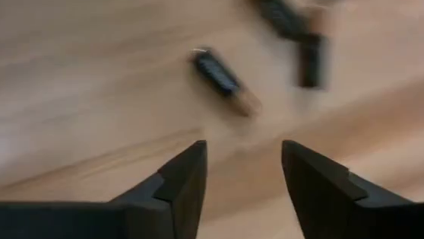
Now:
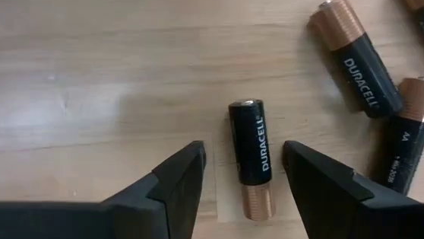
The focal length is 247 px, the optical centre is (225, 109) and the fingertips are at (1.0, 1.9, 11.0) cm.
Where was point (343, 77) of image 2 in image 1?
[266, 21]
